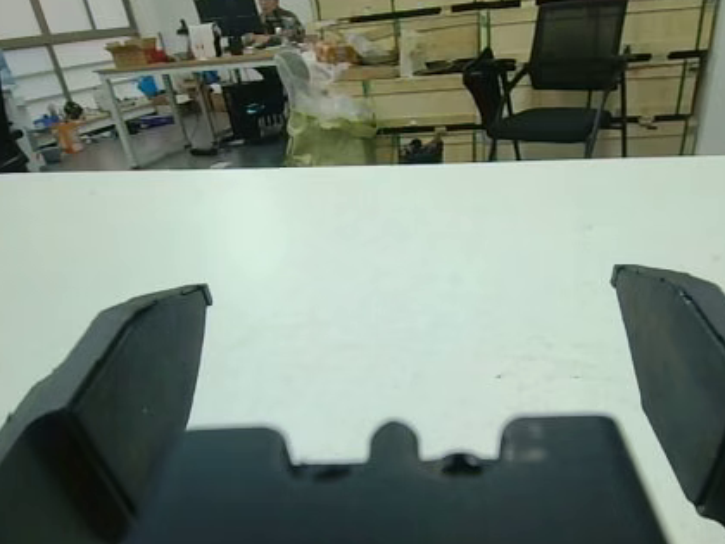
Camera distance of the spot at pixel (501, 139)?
~2.291 meters
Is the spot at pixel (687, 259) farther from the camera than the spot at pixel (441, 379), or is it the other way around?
the spot at pixel (687, 259)
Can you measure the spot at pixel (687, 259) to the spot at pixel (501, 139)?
~2.077 meters
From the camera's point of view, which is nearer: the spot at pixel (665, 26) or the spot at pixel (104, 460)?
the spot at pixel (104, 460)
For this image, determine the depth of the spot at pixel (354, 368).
~0.277 meters
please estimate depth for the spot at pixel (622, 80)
~2.134 meters
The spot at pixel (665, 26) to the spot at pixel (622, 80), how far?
~0.472 meters
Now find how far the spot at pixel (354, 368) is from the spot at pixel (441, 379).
~0.048 meters
